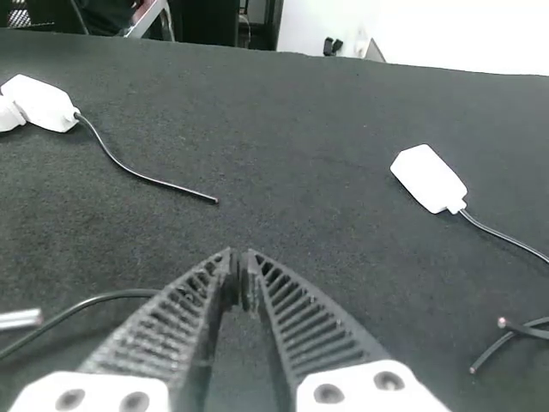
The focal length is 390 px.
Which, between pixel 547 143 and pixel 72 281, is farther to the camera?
pixel 547 143

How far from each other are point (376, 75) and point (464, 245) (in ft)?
0.650

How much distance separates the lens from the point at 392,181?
282 millimetres

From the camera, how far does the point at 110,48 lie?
377 millimetres

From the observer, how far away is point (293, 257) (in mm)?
232

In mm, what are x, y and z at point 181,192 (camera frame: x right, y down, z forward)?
(-59, -5, 261)

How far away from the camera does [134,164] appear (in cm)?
27.5

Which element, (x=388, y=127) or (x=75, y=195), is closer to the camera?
(x=75, y=195)

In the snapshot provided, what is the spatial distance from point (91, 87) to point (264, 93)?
0.483ft

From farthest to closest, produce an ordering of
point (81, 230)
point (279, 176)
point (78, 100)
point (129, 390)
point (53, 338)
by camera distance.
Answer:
point (78, 100) → point (279, 176) → point (81, 230) → point (53, 338) → point (129, 390)

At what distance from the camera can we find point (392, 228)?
252 mm

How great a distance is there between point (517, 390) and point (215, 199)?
195mm

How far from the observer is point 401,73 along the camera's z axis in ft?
1.255

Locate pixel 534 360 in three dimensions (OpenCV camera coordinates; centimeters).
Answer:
(13.6, 8.2, 19.9)

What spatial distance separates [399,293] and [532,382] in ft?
0.242

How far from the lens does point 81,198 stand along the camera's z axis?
251 millimetres

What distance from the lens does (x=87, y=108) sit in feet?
1.028

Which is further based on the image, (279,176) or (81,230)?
(279,176)

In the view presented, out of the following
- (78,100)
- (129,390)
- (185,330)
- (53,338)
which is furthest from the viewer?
(78,100)

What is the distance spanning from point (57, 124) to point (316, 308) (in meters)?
0.263

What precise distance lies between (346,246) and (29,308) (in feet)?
0.580

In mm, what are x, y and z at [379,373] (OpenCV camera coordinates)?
(22, 35, 79)

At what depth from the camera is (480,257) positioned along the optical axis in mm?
241
